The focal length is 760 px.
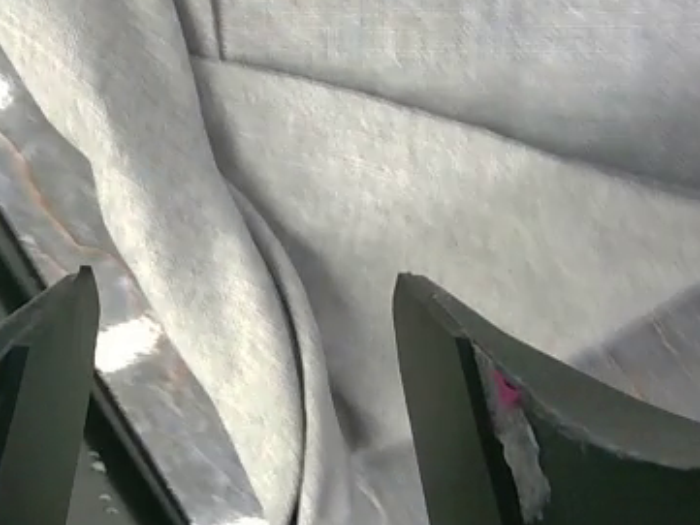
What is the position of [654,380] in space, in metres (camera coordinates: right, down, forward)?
(0.086, 0.033, 0.232)

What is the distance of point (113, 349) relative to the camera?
0.274 meters

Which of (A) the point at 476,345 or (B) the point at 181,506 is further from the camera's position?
(B) the point at 181,506

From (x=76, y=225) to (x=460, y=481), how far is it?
18.9 centimetres

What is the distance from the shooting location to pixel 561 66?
0.670 feet

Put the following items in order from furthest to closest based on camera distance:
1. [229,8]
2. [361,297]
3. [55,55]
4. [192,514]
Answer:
[192,514] → [361,297] → [229,8] → [55,55]

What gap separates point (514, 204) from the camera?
0.725ft

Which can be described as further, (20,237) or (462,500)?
(20,237)

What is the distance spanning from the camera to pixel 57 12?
0.634 feet

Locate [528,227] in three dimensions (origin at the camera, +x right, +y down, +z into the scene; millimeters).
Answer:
(50, -10, 223)

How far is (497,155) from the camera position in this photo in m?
0.216

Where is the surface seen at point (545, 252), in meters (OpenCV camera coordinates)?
(0.055, -0.003, 0.224)

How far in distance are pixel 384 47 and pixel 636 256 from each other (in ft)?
0.293

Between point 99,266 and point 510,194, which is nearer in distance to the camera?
point 510,194

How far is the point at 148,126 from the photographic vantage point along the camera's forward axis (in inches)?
8.00

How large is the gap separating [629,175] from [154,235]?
0.427 ft

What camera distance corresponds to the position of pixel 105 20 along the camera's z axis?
19.7 centimetres

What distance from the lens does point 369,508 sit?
272 mm

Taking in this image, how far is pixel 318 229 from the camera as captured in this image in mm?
236

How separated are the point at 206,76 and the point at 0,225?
0.348 ft

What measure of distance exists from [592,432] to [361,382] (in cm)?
17.6

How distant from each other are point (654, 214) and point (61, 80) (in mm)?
164

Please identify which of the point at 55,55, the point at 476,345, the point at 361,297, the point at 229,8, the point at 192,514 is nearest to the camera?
the point at 476,345
